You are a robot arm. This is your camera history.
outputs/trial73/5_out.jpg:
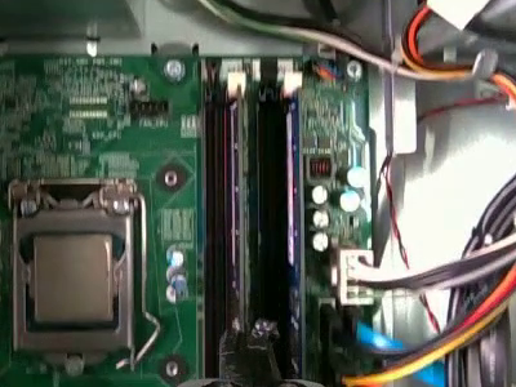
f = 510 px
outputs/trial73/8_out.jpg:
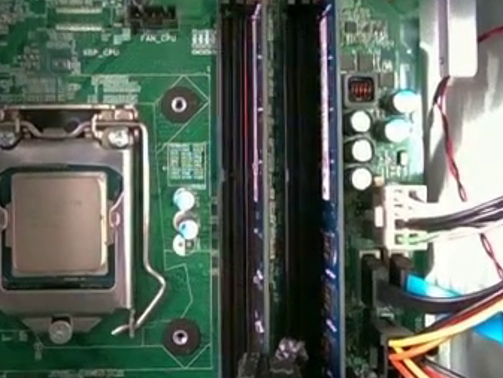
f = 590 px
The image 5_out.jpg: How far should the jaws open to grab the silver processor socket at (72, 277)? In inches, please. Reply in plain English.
The silver processor socket at (72, 277) measures 1.2 inches across.
